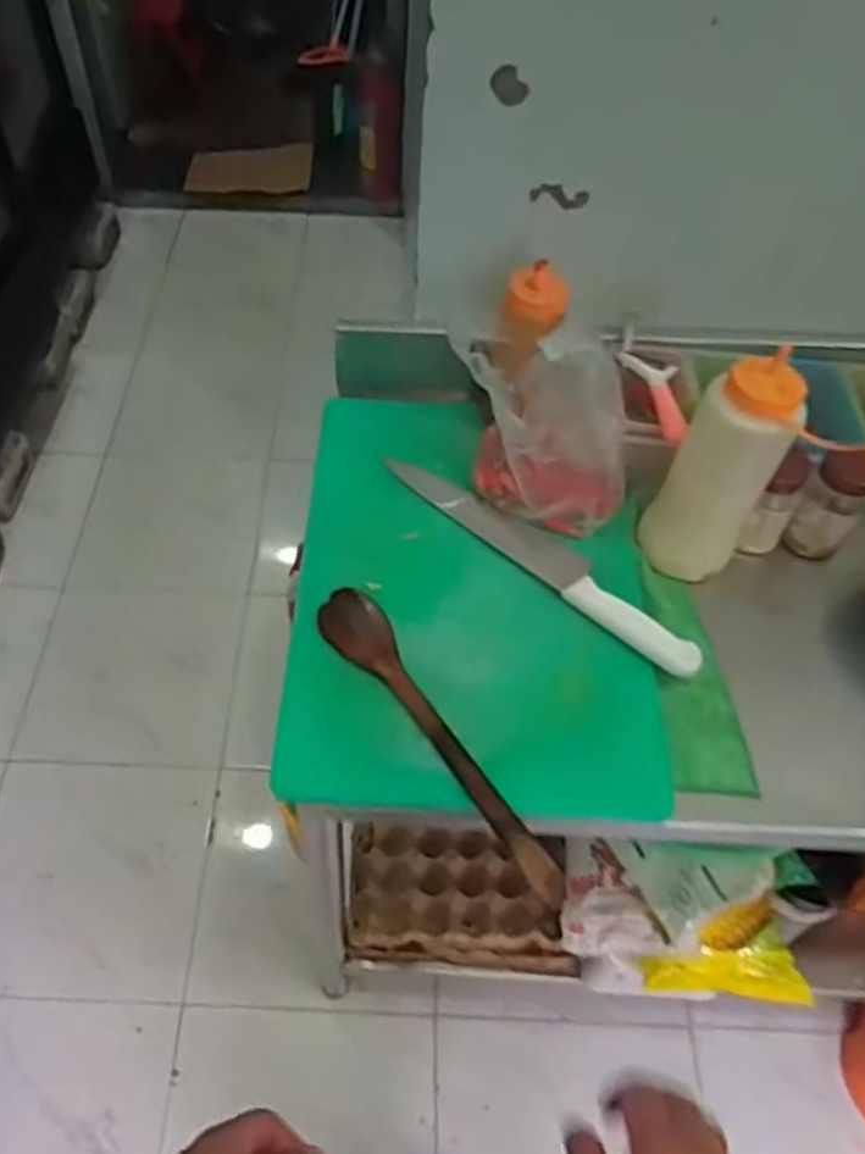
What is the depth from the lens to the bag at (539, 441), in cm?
78.9
